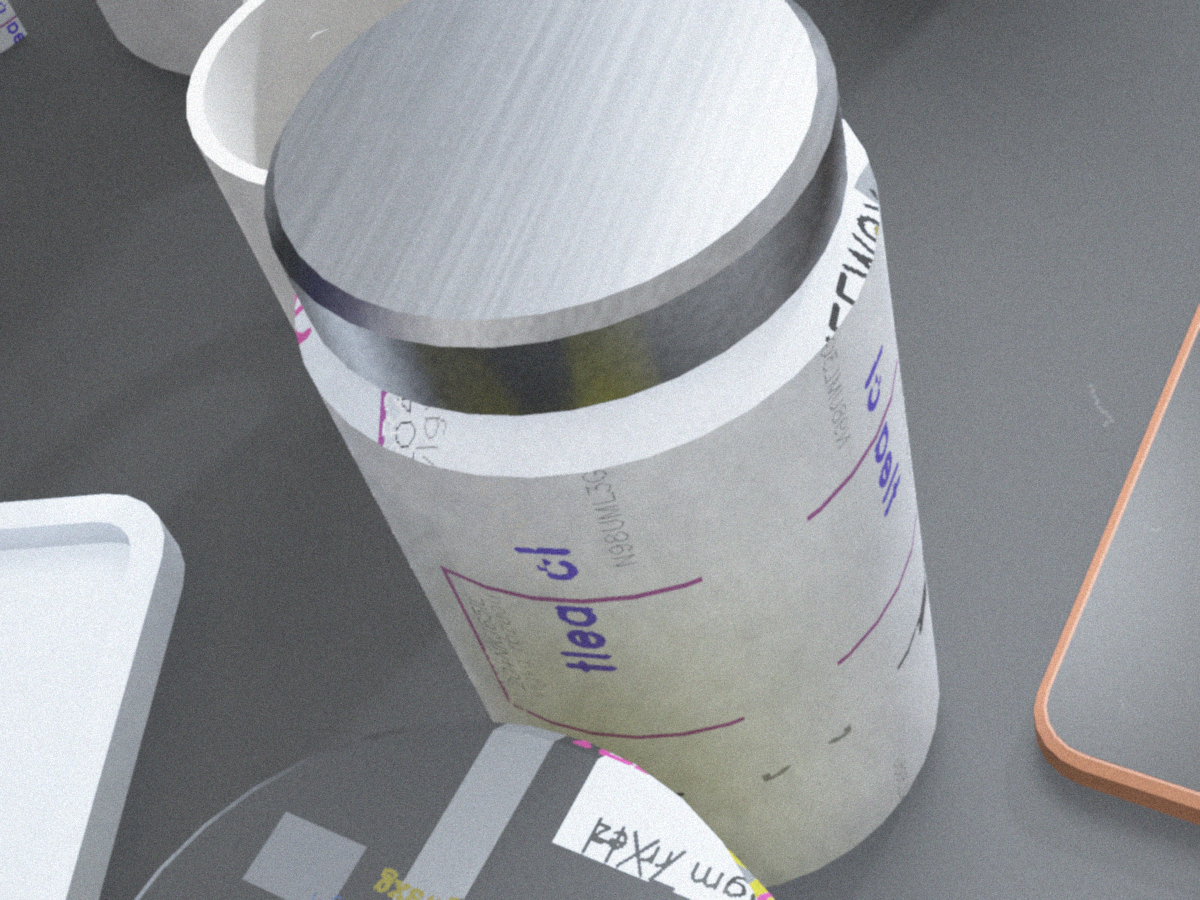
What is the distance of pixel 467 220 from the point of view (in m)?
0.183

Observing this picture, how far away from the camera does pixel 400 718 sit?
1.004 feet

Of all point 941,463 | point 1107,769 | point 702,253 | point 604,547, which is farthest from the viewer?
point 941,463

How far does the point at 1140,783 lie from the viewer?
26.0 centimetres

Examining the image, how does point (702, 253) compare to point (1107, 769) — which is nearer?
point (702, 253)

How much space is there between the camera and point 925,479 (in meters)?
0.314

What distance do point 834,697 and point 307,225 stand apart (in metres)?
0.098

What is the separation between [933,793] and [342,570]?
0.123m

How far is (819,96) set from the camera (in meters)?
0.184

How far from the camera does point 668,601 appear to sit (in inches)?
8.01

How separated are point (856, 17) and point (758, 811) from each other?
0.224 m

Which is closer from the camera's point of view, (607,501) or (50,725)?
(607,501)

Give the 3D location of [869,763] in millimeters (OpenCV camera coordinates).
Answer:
(40, 47, 252)

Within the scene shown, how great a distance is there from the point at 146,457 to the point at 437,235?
198mm

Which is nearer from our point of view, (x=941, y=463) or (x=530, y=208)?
(x=530, y=208)

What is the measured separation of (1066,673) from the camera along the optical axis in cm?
27.4

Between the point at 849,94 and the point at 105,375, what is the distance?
18.0cm

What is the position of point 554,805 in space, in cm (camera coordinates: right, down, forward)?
(-0.5, 3.8, 18.0)

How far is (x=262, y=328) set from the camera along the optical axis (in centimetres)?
38.0

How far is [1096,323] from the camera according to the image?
0.328 meters

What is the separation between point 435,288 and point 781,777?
3.91 inches

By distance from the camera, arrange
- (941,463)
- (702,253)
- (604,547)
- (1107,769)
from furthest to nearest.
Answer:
(941,463)
(1107,769)
(604,547)
(702,253)

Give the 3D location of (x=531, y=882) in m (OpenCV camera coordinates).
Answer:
(-0.007, 0.045, 0.175)
